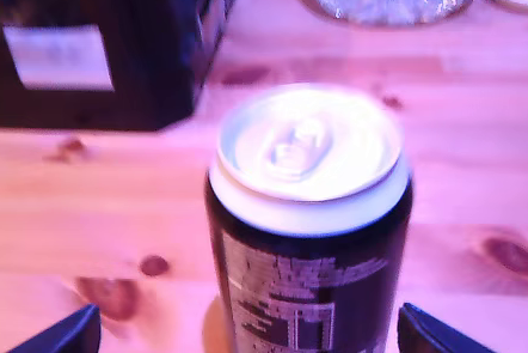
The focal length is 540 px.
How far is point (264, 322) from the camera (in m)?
0.17
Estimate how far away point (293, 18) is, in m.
0.48
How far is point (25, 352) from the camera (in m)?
0.10
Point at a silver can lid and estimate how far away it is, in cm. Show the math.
Location: (313, 144)
Endpoints: (219, 136), (400, 150)
Size in the image = sqrt((400 - 219)^2 + (150 - 136)^2) = 182 px
Physical size: about 5.1 cm
Depth = focal length * physical size / size in the image = 540 * 5.1 / 182 = 15.1 cm
